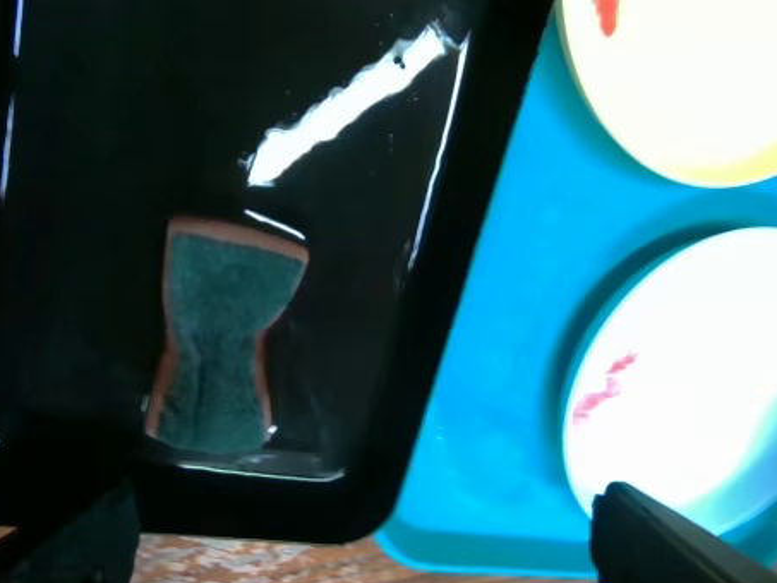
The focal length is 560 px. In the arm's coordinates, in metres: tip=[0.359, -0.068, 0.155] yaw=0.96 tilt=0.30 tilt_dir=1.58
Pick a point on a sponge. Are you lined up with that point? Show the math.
Sponge: pixel (234, 266)
Where the gripper would land: (282, 299)
Error right in the picture ≈ -0.018 m
Error up in the picture ≈ 0.015 m
Picture right, in the arm's axes = (cos(yaw), sin(yaw)) = (cos(0.96), sin(0.96)) = (0.574, 0.819)
Picture up, in the arm's axes = (-sin(yaw), cos(yaw)) = (-0.819, 0.574)
Move = error right × picture right + error up × picture up = -0.018 × (0.574, 0.819) + 0.015 × (-0.819, 0.574) = (-0.023, -0.006) m
New position = tip + move = (0.359, -0.068) + (-0.023, -0.006) = (0.336, -0.074) m
Distance to move = √((-0.023)² + (-0.006)²) = 0.024 m
Lined up (within 0.02 m)? 0.024 ≥ 0.02, so no
